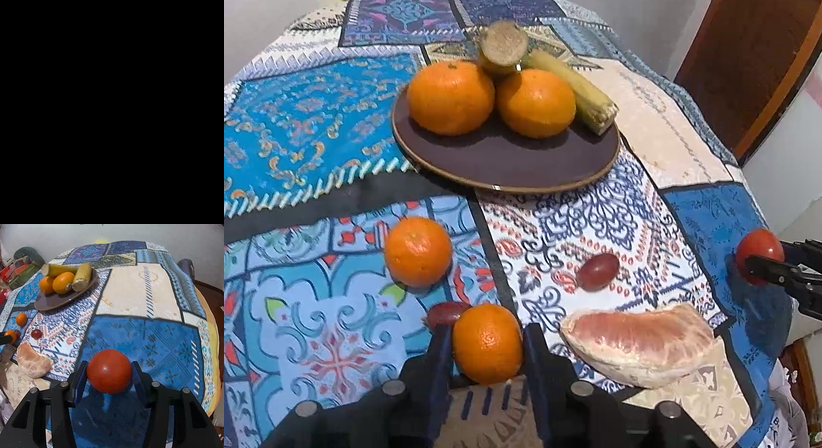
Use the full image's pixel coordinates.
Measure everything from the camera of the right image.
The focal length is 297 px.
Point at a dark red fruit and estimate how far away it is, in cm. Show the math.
Position in the image: (446, 314)
Edges: (425, 320), (470, 305)
Size in the image = √((470 - 425)² + (320 - 305)²) = 47 px
Physical size ≈ 2.4 cm
Depth = focal length · physical size / size in the image = 297 · 2.4 / 47 = 15.2 cm
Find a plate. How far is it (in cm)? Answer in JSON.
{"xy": [508, 158], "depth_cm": 21.6}
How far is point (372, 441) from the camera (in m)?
0.057
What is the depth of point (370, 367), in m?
0.132
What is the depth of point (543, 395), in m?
0.079
